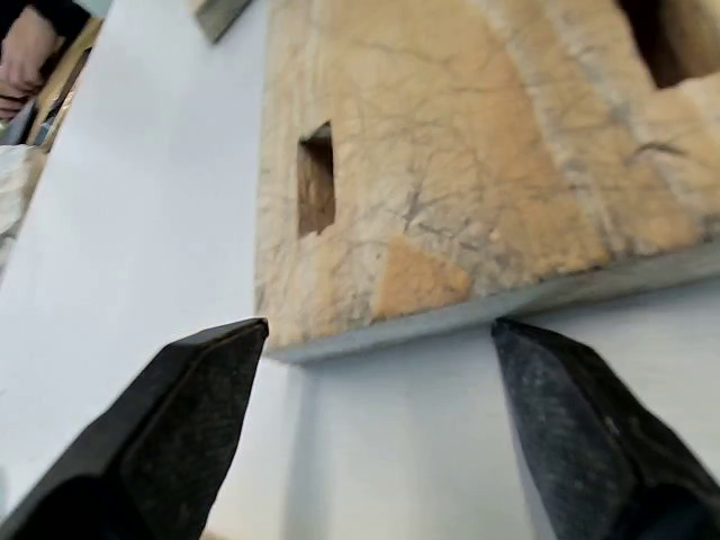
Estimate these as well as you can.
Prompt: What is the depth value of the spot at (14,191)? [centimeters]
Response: 34 cm

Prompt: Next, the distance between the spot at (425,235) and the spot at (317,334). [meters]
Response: 0.04 m

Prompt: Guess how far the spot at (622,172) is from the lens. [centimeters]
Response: 7 cm

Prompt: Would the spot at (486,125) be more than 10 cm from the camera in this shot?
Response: no

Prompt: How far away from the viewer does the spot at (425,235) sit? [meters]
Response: 0.08 m

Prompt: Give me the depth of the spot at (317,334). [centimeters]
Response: 10 cm

